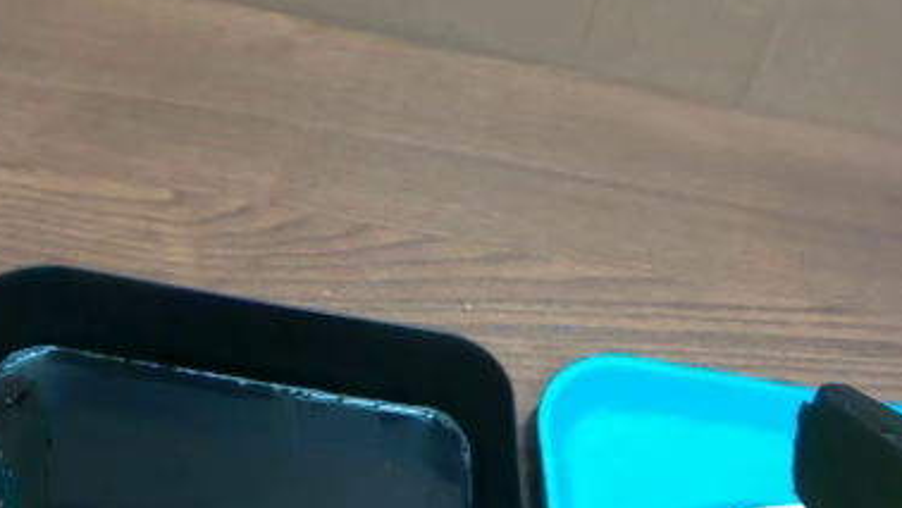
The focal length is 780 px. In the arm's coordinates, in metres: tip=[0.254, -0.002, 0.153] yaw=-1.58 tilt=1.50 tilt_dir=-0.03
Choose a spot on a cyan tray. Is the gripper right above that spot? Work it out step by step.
Cyan tray: at (662, 428)
Going straight down, the gripper lands: below the picture
Gap right in the picture ≈ 0.140 m
Gap up in the picture ≈ 0.153 m
Picture right, in the arm's axes = (cos(yaw), sin(yaw)) = (cos(-1.58), sin(-1.58)) = (-0.009, -1.000)
Picture up, in the arm's axes = (-sin(yaw), cos(yaw)) = (1.000, -0.009)
Move = gap right * picture right + gap up * picture up = 0.140 * (-0.009, -1.000) + 0.153 * (1.000, -0.009) = (0.152, -0.141) m
New position = tip + move = (0.254, -0.002) + (0.152, -0.141) = (0.406, -0.143) m
Length of the move = sqrt(0.152^2 + (-0.141)^2) = 0.207 m
Lined up (within 0.02 m)? 0.207 >= 0.02, so no
